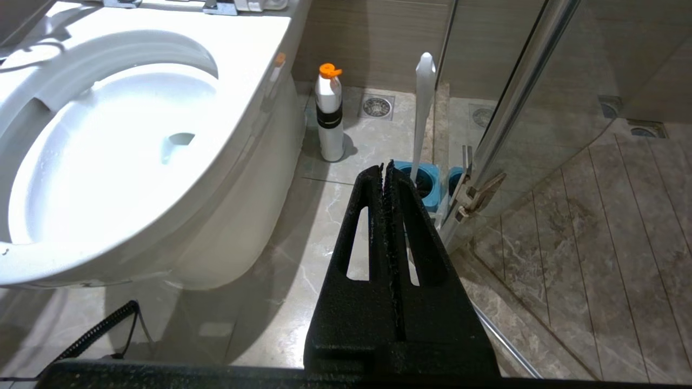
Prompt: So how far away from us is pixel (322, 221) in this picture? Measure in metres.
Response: 0.817 metres.

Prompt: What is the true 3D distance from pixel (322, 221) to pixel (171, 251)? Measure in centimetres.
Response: 39.7 centimetres.

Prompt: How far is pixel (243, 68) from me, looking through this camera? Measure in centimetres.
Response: 50.4 centimetres.

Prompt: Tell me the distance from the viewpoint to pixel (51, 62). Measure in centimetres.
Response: 52.4 centimetres.

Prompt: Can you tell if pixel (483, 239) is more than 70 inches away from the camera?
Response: Nope.

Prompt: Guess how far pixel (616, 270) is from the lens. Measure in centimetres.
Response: 71.5 centimetres.

